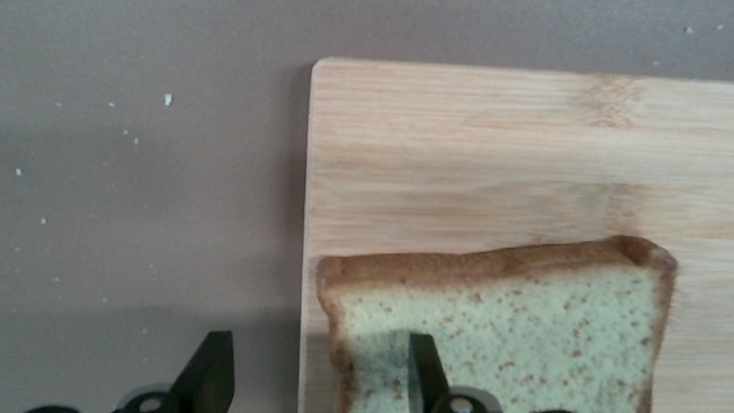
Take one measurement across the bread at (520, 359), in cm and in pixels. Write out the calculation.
True size ≈ 10.6 cm
Endpoints: (336, 373), (658, 350)
Size in the image = sqrt((658 - 336)^2 + (373 - 350)^2) = 323 px
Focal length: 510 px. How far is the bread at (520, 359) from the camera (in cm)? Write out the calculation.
Depth = focal length * true size / size in the image = 510 * 10.6 / 323 = 16.7 cm
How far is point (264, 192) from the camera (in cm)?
17.7
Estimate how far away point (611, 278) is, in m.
0.16
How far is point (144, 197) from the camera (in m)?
0.17
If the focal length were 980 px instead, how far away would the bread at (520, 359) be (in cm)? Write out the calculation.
Depth = focal length * true size / size in the image = 980 * 10.6 / 323 = 32.2 cm
